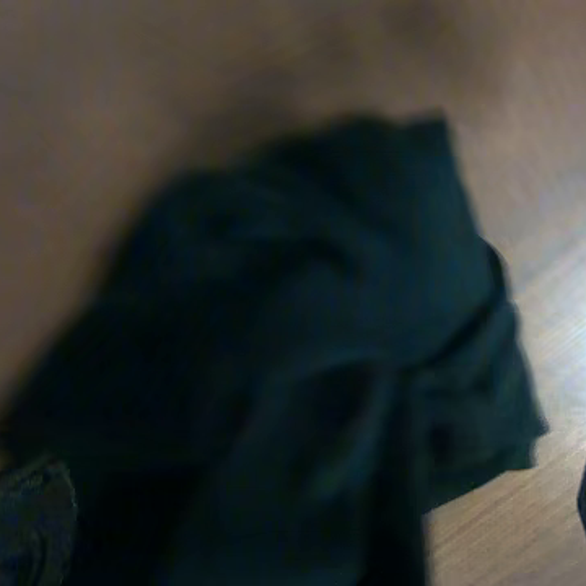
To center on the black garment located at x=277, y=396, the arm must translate left.
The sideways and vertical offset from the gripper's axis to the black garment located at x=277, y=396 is 2.2 cm to the left and 6.4 cm down.
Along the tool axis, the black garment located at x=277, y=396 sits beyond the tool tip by 11.0 cm.
